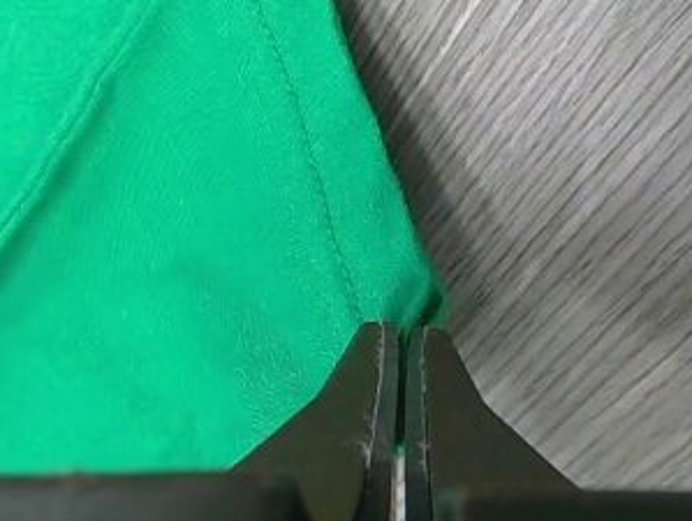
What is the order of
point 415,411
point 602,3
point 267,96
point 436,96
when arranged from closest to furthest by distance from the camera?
point 415,411 < point 602,3 < point 436,96 < point 267,96

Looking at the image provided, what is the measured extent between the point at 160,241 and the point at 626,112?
122mm

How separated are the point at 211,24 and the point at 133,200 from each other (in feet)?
0.170

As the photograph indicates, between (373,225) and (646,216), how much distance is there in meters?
0.055

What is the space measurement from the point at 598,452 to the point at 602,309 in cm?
2.7

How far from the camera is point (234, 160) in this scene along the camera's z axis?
203 mm

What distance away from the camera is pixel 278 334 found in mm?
205

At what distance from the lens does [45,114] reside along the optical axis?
9.60 inches

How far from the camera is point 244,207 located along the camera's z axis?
0.204 m

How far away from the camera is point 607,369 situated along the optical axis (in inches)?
6.18

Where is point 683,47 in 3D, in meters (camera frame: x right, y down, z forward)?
(0.053, -0.033, 0.137)

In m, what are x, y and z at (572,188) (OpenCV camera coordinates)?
(0.039, -0.012, 0.154)

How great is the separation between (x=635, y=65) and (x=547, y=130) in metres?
0.019

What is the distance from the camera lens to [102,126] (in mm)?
228

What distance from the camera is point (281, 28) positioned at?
18.5cm

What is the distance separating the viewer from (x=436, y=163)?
171 millimetres

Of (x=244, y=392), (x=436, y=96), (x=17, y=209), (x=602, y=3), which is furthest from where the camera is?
(x=17, y=209)

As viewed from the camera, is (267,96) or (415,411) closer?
(415,411)

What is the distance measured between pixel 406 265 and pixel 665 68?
0.201ft

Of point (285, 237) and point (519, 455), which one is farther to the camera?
point (285, 237)

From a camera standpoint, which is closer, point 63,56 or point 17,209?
point 63,56

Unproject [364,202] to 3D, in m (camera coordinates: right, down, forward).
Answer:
(0.004, -0.011, 0.179)

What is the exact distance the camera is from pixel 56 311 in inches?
10.14
